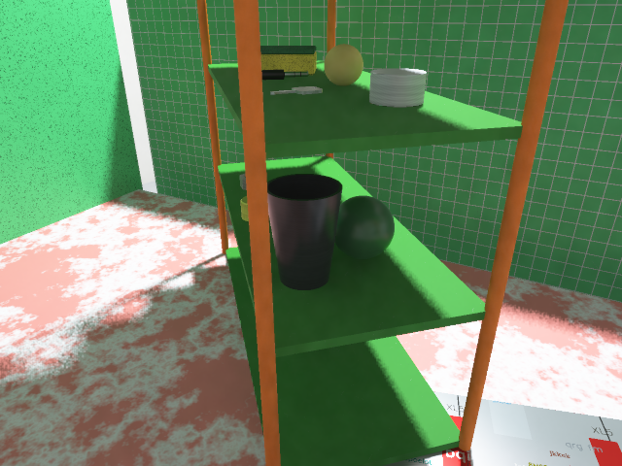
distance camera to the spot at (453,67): 765 mm.
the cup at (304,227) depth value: 394 mm.
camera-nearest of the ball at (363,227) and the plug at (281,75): The ball.
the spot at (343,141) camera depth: 298 mm.
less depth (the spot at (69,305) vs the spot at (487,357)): The spot at (487,357).
